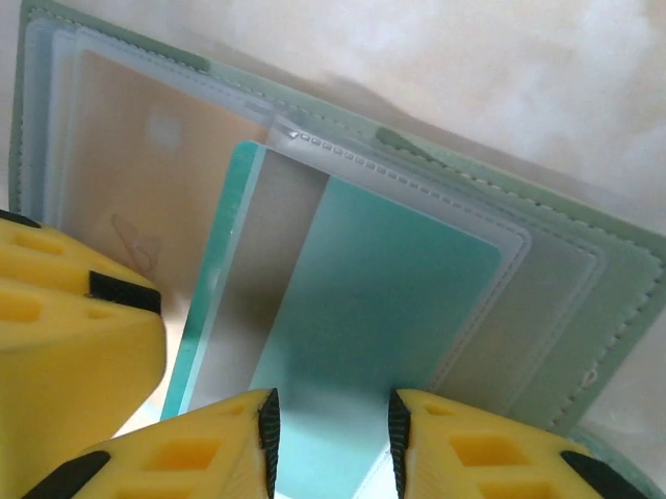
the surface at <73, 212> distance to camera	12.4cm
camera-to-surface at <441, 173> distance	8.0cm
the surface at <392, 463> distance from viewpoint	9.9cm
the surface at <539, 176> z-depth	7.5cm
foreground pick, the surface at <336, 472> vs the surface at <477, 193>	the surface at <477, 193>
